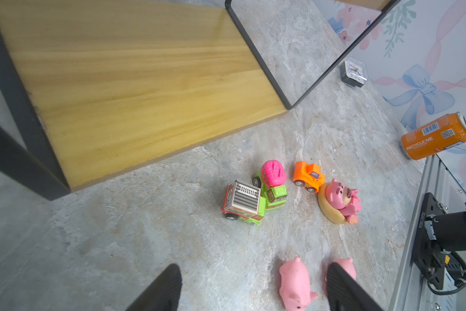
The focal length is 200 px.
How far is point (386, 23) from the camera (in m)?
0.539
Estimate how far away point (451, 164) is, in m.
0.582
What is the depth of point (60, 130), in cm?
16.2
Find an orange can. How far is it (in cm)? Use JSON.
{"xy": [435, 137], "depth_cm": 42.8}
